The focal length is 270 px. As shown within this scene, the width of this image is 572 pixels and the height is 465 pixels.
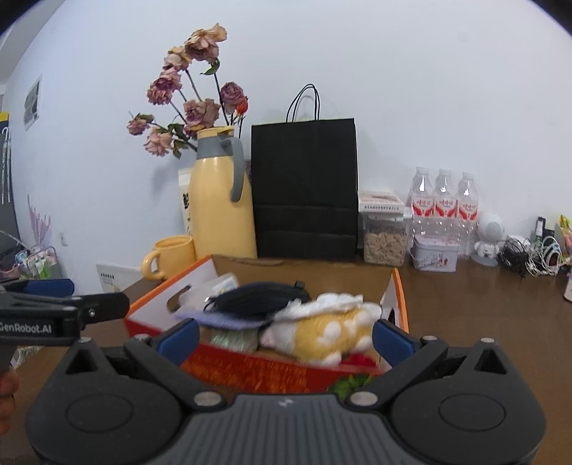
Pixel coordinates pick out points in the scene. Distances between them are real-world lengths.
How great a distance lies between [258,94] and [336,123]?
28.0cm

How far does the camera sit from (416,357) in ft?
0.238

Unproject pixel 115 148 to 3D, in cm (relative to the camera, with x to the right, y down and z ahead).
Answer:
(-69.7, -44.4, 84.9)

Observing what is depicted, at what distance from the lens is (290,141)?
1.873ft

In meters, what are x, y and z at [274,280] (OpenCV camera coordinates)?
(-0.022, 0.038, 0.458)

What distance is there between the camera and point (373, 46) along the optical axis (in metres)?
0.500

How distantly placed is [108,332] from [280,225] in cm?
44.7

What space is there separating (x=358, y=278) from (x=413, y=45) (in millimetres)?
626

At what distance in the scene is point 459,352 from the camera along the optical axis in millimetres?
75

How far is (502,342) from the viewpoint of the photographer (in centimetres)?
28.4

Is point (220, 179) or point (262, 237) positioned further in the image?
point (262, 237)

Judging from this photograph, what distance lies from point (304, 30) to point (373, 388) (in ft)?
2.655

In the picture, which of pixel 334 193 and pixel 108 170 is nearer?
pixel 334 193

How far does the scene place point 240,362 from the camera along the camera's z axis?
235 millimetres

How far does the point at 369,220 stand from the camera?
0.557 meters

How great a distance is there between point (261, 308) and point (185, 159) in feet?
2.278

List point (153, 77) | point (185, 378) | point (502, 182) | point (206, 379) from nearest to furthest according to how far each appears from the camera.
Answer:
1. point (185, 378)
2. point (206, 379)
3. point (502, 182)
4. point (153, 77)

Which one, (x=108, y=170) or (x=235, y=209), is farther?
(x=108, y=170)

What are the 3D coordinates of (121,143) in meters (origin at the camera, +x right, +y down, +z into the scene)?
(-0.657, -0.454, 0.832)

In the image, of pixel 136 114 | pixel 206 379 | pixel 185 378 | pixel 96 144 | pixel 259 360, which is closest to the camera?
pixel 185 378

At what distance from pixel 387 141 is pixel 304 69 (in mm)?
294

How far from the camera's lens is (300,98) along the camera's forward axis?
0.612 meters

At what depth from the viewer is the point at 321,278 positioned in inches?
16.92
